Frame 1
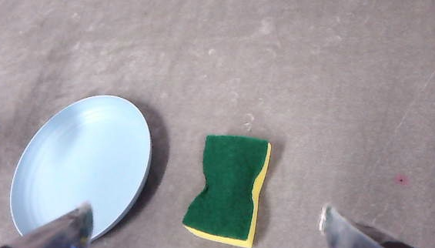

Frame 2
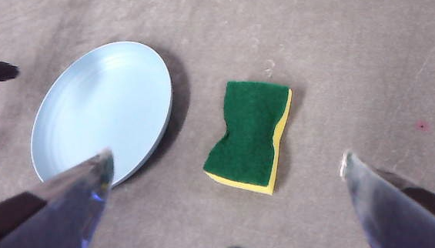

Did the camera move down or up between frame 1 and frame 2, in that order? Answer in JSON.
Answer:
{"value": "down"}
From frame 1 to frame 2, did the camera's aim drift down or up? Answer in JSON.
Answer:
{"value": "down"}
